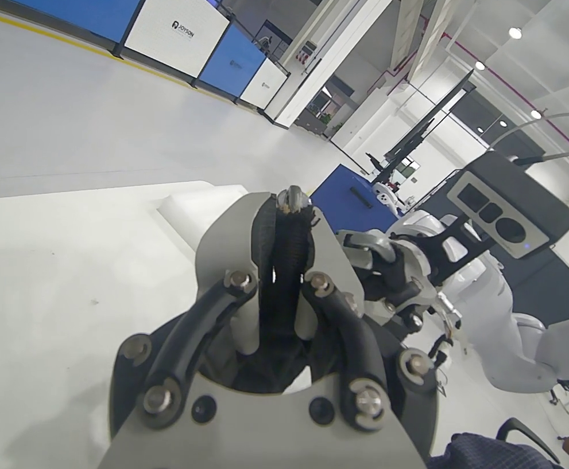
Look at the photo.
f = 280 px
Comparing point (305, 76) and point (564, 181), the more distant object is point (564, 181).
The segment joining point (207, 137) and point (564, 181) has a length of 7.17m.
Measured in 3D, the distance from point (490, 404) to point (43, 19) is 5.45m.
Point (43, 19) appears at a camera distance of 1.98m.
